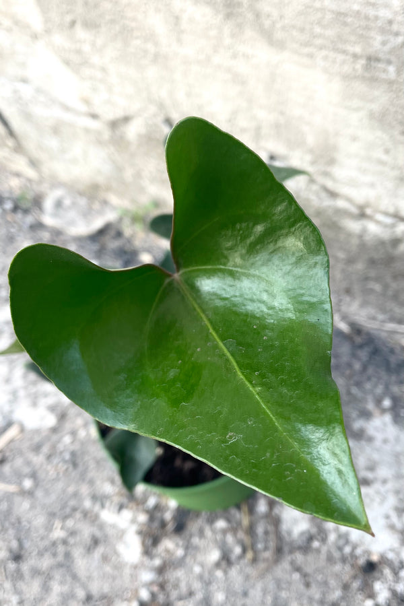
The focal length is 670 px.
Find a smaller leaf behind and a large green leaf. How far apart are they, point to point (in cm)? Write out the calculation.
Smaller leaf behind: at (130, 454), depth: about 42.1 cm
Large green leaf: at (208, 330), depth: about 30.6 cm
Difference in the image plane: about 9.6 cm
Depth difference = 42.1 - 30.6 = 11.5 cm
Total distance = sqrt(difference in the image plane^2 + depth difference^2) = sqrt(9.6^2 + 11.5^2) = 15.0 cm
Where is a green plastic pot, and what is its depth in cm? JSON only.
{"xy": [188, 494], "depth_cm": 45.9}
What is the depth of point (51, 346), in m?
0.291
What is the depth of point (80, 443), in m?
0.574
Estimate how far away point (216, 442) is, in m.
0.277
